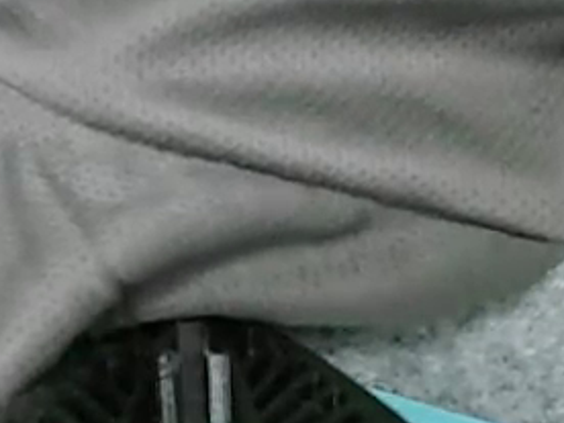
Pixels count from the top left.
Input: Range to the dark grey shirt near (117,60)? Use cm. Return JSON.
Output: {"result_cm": 12.7}
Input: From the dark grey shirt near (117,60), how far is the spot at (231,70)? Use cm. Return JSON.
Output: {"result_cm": 1.6}
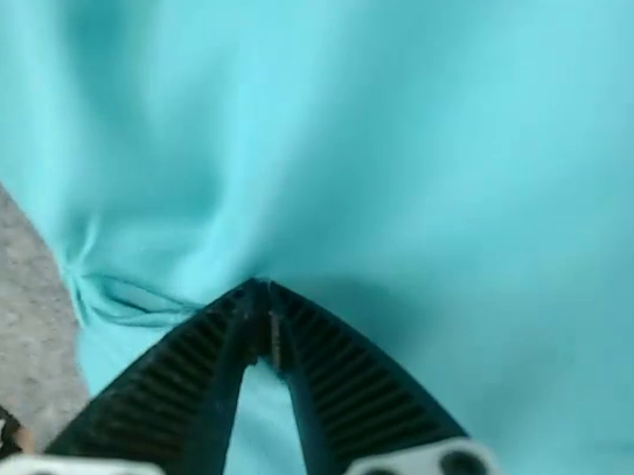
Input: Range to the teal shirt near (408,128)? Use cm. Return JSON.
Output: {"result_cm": 11.1}
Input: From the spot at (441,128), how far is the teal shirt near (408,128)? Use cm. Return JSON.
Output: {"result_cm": 0.7}
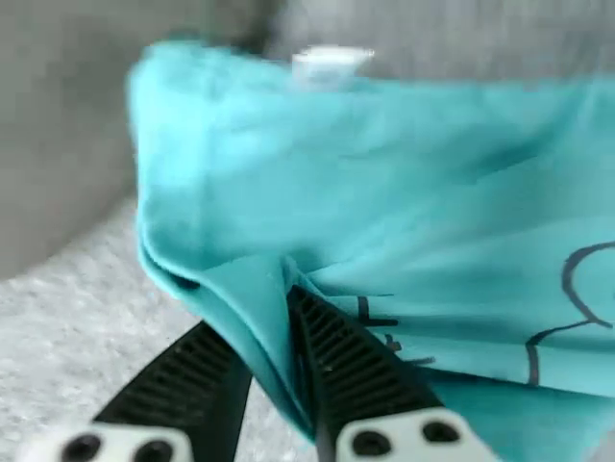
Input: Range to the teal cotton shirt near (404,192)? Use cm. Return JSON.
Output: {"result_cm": 12.2}
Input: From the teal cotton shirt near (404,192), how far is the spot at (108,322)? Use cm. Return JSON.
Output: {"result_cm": 11.2}
